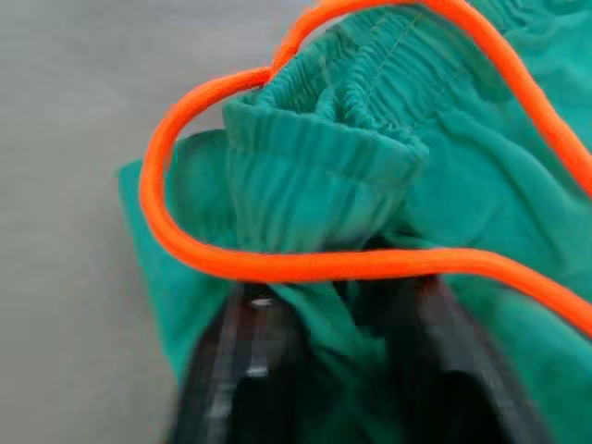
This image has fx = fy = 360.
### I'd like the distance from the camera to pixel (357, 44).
9.2 cm.

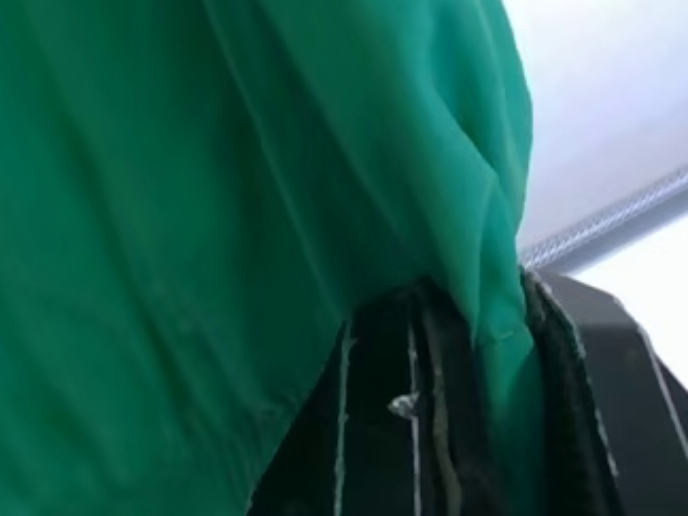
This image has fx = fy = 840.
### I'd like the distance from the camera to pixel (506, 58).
8.3 cm.

